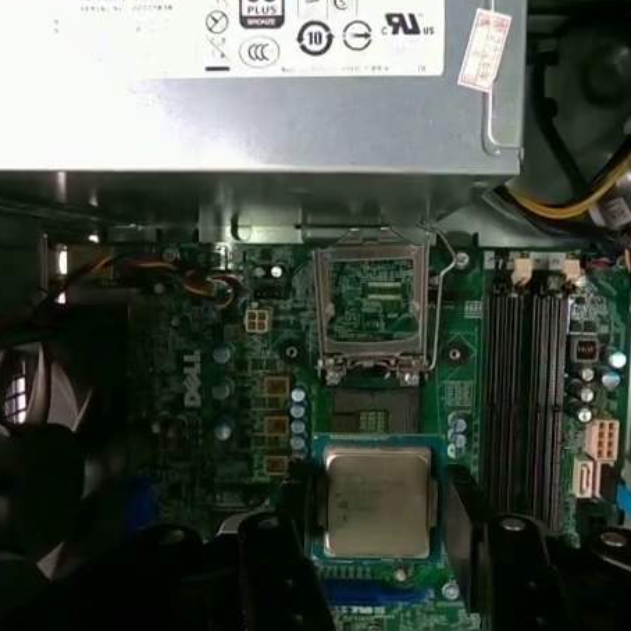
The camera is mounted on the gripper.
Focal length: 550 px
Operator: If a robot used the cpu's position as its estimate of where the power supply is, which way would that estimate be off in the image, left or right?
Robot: right
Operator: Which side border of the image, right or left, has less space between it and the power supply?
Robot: left
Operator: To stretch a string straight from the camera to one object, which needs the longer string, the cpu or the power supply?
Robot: the cpu
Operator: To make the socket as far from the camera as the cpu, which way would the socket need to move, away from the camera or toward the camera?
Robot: toward the camera
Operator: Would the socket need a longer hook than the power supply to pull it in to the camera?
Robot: yes
